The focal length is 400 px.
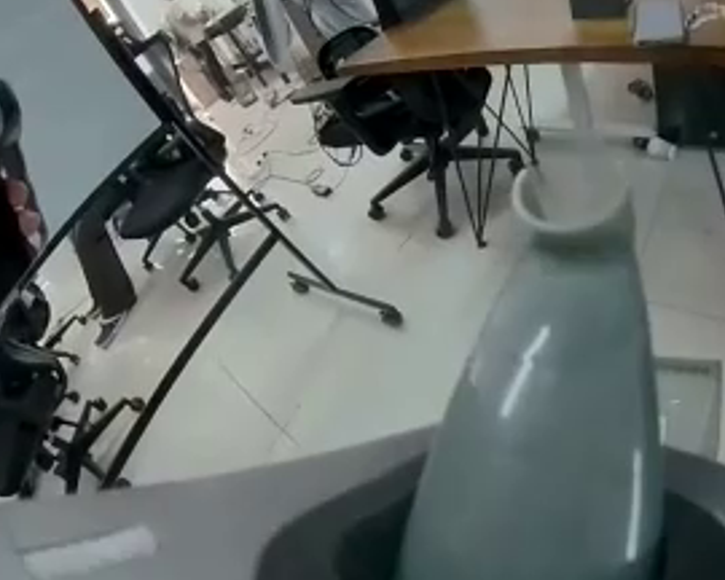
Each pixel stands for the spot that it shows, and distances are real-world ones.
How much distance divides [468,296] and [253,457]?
2.877 feet

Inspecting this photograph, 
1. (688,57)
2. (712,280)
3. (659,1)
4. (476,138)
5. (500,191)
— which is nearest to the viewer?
(688,57)

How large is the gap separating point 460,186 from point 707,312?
1043mm

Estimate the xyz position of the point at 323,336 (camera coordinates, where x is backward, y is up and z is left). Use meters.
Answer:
(-1.507, -0.165, 0.138)

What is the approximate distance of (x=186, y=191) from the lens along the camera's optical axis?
5.757 feet

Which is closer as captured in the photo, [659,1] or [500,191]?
[659,1]

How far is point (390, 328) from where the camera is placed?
1.35 metres

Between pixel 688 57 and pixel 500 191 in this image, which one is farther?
pixel 500 191

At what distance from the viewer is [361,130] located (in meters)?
1.24

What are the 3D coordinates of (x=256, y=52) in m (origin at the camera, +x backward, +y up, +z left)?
(-3.844, 2.294, 1.206)

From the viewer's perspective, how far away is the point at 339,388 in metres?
1.34

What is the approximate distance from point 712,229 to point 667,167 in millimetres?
322

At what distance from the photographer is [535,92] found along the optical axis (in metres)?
1.68

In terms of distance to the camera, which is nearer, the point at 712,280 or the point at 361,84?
the point at 712,280

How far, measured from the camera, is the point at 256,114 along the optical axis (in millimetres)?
3465

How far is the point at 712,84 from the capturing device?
32.16 inches

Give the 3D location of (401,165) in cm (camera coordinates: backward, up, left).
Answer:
(-187.3, 58.3, -16.3)

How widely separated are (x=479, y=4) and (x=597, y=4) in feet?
1.24

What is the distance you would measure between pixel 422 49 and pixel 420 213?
909 mm

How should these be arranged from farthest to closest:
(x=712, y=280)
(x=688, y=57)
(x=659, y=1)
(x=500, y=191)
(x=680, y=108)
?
1. (x=500, y=191)
2. (x=680, y=108)
3. (x=712, y=280)
4. (x=659, y=1)
5. (x=688, y=57)

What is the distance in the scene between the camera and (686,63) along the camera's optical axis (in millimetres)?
349

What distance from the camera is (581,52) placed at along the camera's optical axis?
0.46 metres

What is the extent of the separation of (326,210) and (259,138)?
1.44m
